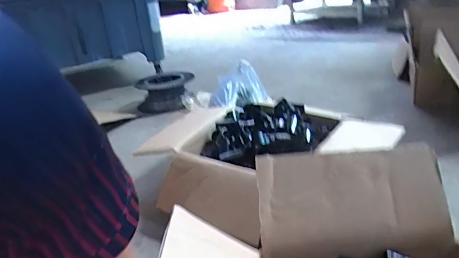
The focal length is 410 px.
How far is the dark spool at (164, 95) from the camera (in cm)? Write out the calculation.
Edges: (134, 86), (194, 77)
Physical size ≈ 26.0 cm
Apparent size = √((194 − 134)² + (86 − 77)²) = 61 px
Distance = focal length × physical size / apparent size = 410 × 26.0 / 61 = 174.8 cm
